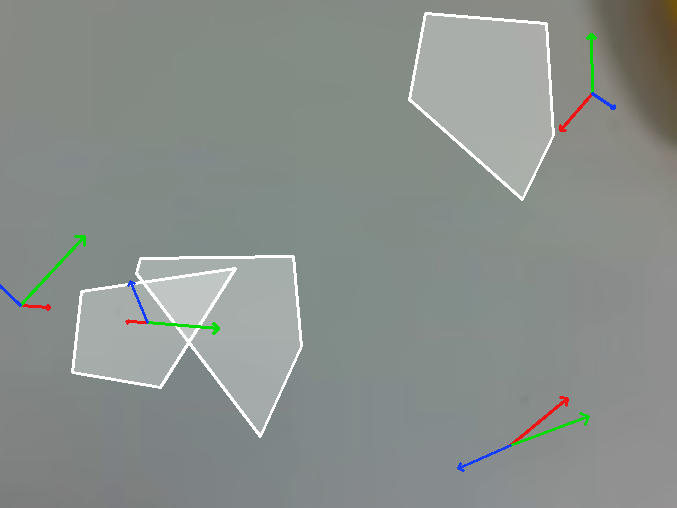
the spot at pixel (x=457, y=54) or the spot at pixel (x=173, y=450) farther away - the spot at pixel (x=457, y=54)
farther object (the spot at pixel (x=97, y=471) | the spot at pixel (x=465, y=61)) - the spot at pixel (x=465, y=61)
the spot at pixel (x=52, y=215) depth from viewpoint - 359 mm
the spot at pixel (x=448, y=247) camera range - 367 mm
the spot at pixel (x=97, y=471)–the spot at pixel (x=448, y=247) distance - 153 mm
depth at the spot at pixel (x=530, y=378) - 348 mm
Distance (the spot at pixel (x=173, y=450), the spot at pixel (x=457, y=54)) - 201 mm
